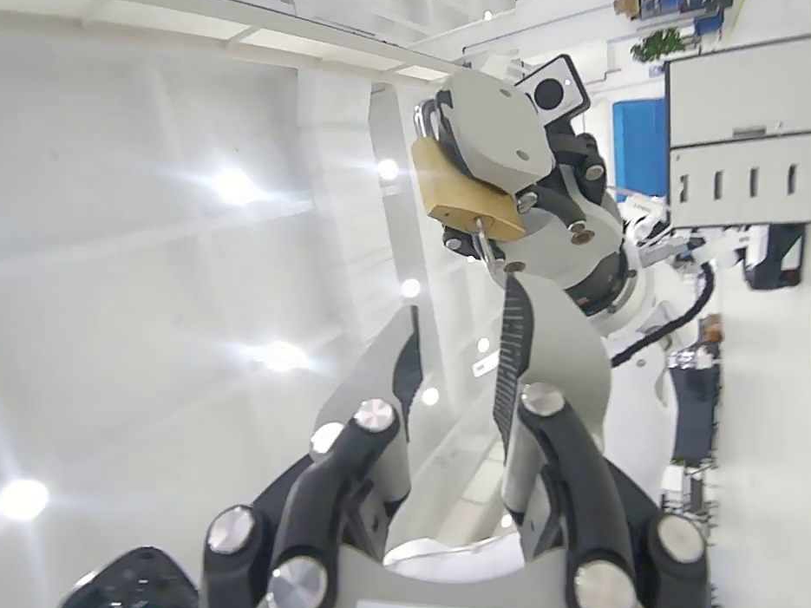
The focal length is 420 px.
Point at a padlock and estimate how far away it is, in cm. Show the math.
Position in the image: (463, 197)
Endpoints: (442, 224), (474, 180)
Apparent size = √((474 − 442)² + (224 − 180)²) = 54 px
Real size ≈ 2.1 cm
Distance from the camera = focal length × real size / apparent size = 420 × 2.1 / 54 = 16.3 cm
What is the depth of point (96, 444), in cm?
287.9
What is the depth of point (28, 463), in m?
2.584
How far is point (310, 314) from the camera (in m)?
4.165
